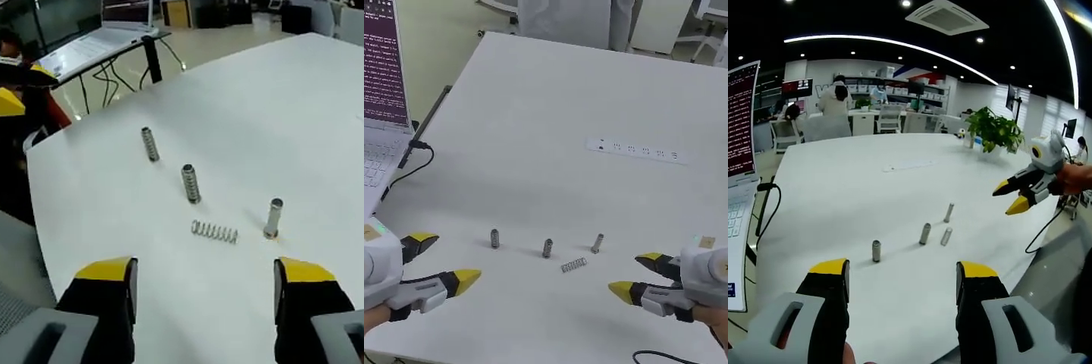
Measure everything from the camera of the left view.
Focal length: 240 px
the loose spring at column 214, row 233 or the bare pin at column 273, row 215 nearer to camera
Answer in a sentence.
Between the bare pin at column 273, row 215 and the loose spring at column 214, row 233, the nearer to the camera turns out to be the bare pin.
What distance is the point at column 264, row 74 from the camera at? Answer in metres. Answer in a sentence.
The point at column 264, row 74 lies at roughly 0.547 m from the camera.
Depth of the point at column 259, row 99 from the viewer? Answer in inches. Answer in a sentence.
The distance from the camera to the point at column 259, row 99 is 18.2 in.
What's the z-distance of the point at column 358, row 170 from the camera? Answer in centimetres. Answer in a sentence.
From the lens, the point at column 358, row 170 is about 28.6 cm away.
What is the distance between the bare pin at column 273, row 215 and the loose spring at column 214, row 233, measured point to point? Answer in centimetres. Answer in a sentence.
The loose spring at column 214, row 233 lies at a distance from the bare pin at column 273, row 215 of about 7.5 cm.
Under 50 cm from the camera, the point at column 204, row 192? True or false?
true
